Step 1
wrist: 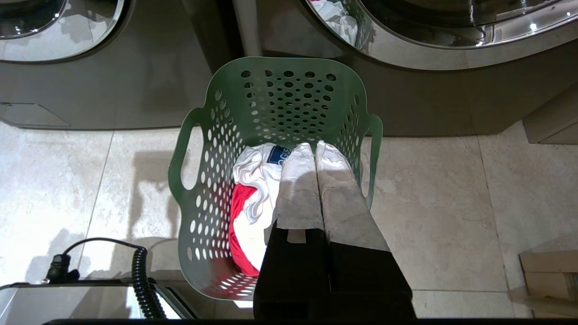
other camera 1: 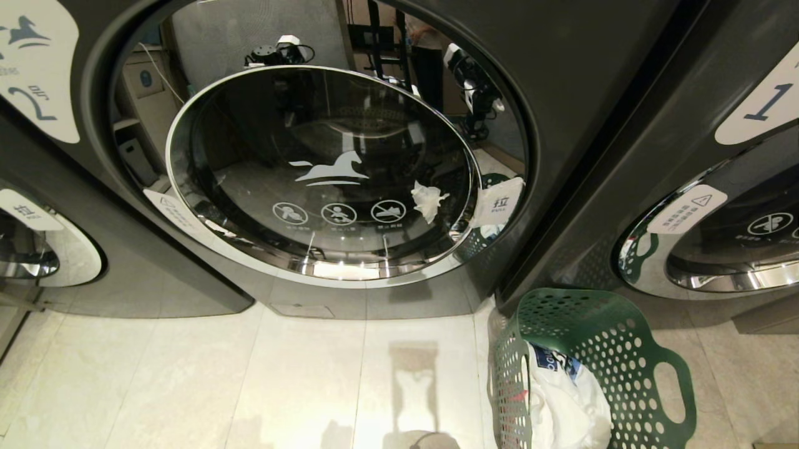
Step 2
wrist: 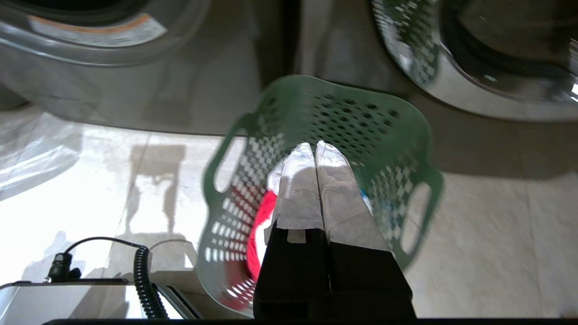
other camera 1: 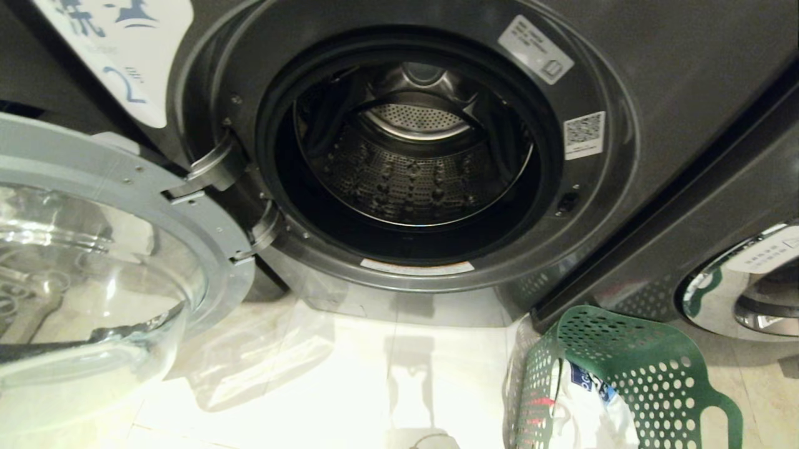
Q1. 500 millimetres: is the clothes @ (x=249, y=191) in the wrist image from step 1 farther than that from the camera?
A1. yes

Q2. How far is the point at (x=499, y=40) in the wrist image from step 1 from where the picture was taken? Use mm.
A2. approximately 412 millimetres

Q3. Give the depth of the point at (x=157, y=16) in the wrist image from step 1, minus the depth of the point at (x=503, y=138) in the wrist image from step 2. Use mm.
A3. -263 millimetres

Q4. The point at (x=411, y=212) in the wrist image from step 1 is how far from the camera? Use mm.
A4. approximately 705 millimetres

